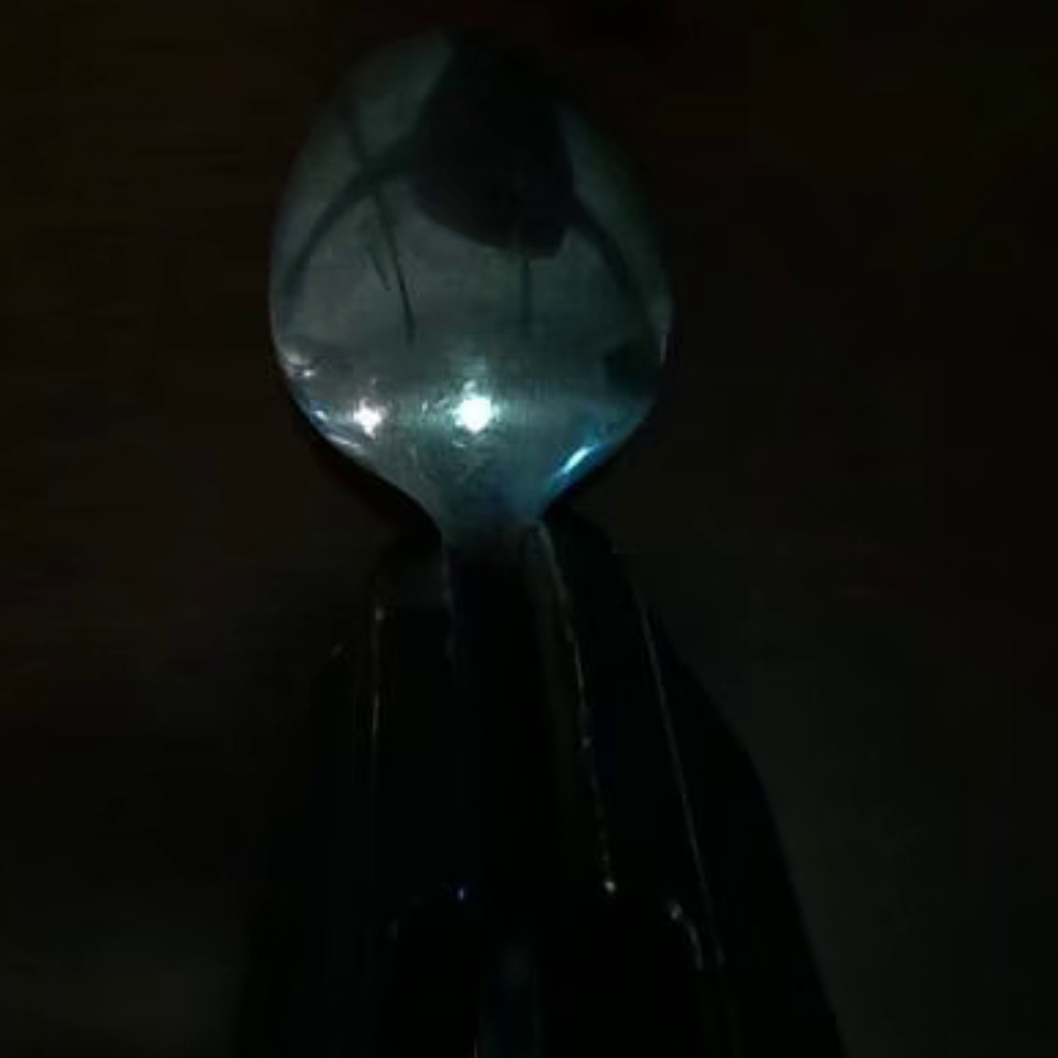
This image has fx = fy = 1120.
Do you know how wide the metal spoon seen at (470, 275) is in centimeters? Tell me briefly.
Around 3.7 cm, I'd say.

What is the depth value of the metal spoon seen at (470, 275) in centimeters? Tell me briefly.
I'd say 9.9 cm.

